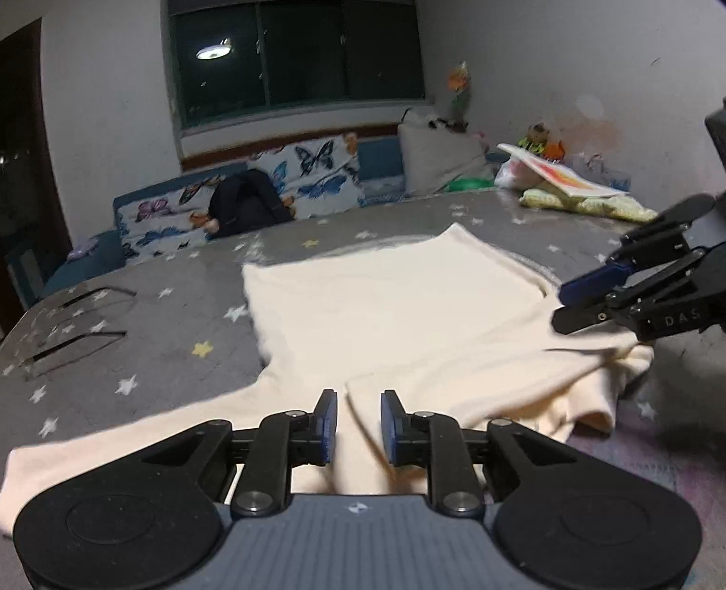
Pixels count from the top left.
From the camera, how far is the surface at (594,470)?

6 cm

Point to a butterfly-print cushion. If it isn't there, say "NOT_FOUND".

(286,171)

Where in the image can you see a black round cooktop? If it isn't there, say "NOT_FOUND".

NOT_FOUND

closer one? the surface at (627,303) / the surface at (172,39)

The surface at (627,303)

